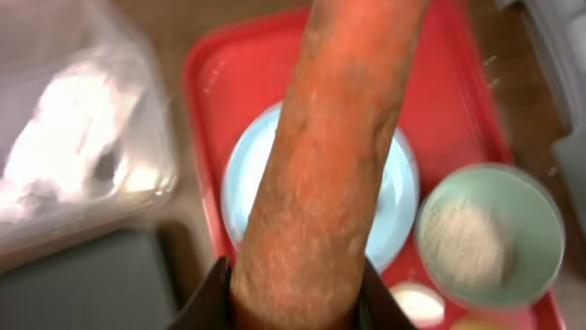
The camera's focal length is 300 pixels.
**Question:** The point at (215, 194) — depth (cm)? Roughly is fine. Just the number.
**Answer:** 30

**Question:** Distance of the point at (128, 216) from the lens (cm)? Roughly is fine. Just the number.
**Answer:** 31

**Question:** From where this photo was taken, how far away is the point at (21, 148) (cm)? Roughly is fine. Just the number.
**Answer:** 32

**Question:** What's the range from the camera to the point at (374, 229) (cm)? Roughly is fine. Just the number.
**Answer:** 29

